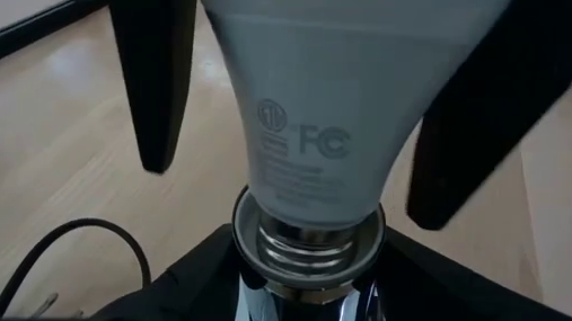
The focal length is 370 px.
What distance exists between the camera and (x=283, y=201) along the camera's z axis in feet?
0.264

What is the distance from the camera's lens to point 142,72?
0.238 feet

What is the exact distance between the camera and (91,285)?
0.171 m

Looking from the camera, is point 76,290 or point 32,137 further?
point 32,137

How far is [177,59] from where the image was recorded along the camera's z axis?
0.073 metres

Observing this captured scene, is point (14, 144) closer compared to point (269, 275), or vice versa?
point (269, 275)

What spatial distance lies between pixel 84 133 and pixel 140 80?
0.756ft

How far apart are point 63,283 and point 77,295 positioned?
0.012m

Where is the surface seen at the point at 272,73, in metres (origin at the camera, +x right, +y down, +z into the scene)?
(-0.002, -0.014, 0.059)

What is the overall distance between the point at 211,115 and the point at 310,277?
0.215 meters

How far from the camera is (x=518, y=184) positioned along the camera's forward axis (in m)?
0.214

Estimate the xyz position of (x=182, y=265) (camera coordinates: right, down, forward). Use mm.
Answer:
(-22, 22, 75)

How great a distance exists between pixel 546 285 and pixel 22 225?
0.897 ft

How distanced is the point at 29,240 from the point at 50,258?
0.85 inches

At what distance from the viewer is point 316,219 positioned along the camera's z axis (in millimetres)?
81

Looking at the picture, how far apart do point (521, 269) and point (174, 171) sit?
7.77 inches

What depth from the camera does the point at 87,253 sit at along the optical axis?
186 millimetres

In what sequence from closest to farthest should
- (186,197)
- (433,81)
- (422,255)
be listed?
(433,81) < (422,255) < (186,197)

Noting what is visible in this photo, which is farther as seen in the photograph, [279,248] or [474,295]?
[279,248]

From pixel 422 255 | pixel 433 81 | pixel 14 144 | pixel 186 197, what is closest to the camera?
pixel 433 81

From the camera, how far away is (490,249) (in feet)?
0.595

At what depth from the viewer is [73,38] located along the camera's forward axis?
1.350 ft

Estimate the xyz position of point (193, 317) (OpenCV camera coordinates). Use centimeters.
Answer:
(-1.5, 2.6, 5.9)
